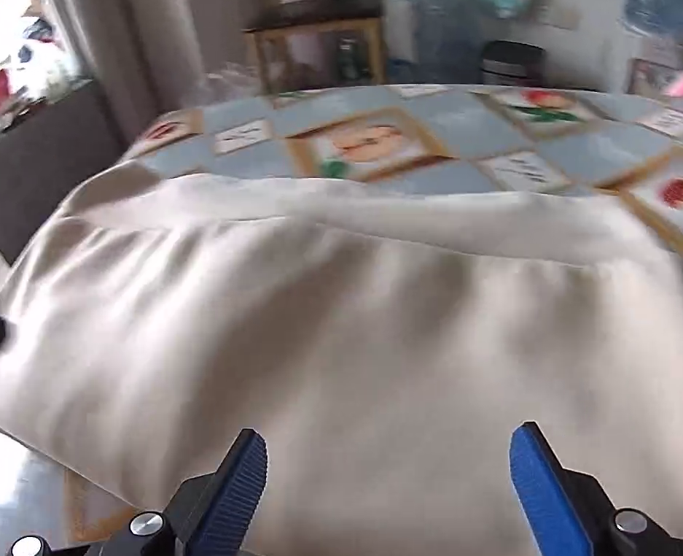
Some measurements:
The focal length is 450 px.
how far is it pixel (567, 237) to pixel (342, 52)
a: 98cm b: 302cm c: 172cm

c: 172cm

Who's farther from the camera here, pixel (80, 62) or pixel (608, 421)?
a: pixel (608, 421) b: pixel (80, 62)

b: pixel (80, 62)

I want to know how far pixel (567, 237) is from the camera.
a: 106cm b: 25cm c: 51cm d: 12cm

b: 25cm

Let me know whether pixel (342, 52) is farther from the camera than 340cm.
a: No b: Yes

a: No

